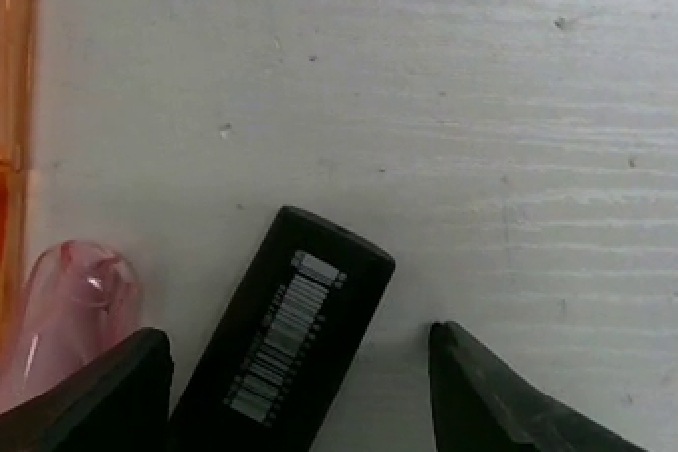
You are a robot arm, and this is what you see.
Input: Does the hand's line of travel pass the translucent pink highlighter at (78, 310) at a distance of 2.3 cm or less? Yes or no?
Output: No.
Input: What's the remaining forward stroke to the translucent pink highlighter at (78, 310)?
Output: 0.8 cm.
